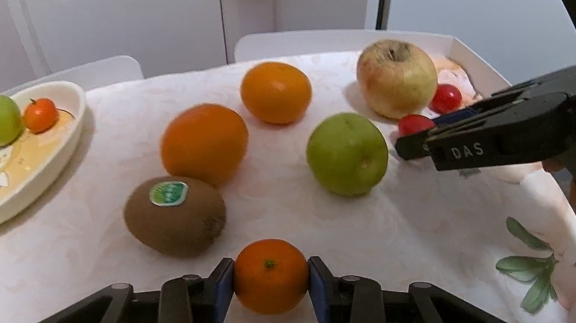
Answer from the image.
Which way, left or right, should you tell someone standing in front of the camera and facing it to turn so the kiwi is straight ahead? -> right
Is it untrue that the green apple is not left of the small mandarin @ <40, 114>? -> no
With view-space z negative in front of the camera, would the kiwi or the small mandarin @ <40, 114> have a z of smaller magnitude? Answer the kiwi or the small mandarin @ <40, 114>. -> the kiwi
If a caption for this image read 'the kiwi is on the left, the green apple is on the right', would the caption contain an error? -> no
With only the camera's flash lighting them and equally reflective surfaces, which should I tell someone will look brighter, the kiwi or the small mandarin @ <40, 114>? -> the kiwi
